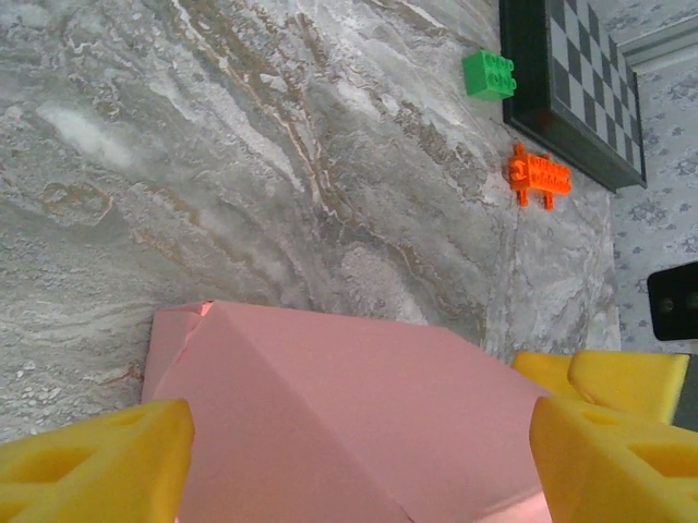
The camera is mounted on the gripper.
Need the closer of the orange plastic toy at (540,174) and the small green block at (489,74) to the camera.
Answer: The small green block
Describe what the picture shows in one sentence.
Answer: A gripper with yellow fingers is over a pink object on a grey marbled surface, with a green block, an orange toy piece and a dark checkered box nearby.
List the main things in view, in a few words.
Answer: Pink object, green block, orange toy piece, checkered box, yellow gripper fingers
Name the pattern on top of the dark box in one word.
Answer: Checkered
